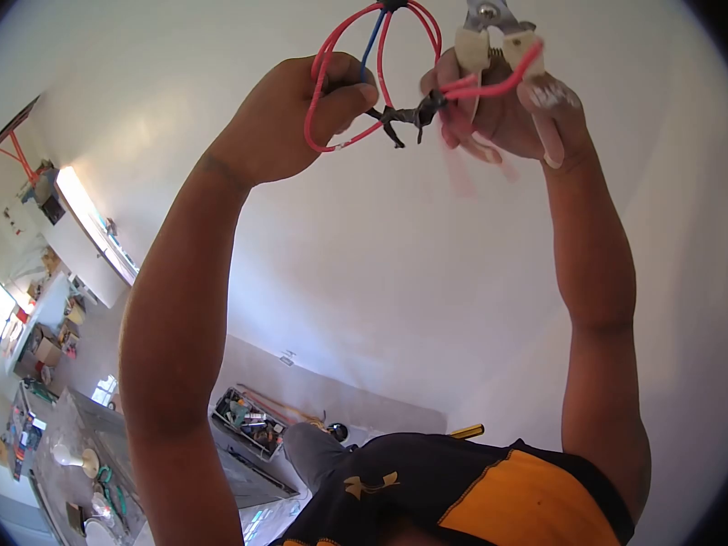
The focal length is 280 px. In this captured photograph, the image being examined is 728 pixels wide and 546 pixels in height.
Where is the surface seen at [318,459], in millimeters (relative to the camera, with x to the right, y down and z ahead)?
(-101, 434, 541)

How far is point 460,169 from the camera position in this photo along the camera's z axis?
0.622 meters

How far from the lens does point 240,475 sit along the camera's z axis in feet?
4.202

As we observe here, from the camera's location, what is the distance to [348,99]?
0.156 metres

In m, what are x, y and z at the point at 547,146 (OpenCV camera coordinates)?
(0.129, -0.087, 0.149)

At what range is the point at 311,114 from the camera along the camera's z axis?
0.138 meters

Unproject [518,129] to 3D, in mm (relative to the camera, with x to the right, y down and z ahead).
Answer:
(124, -113, 177)

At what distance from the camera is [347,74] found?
6.30 inches

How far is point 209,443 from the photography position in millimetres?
178

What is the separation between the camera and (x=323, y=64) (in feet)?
0.419

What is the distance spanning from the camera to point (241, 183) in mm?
156

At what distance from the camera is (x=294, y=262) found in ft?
4.033
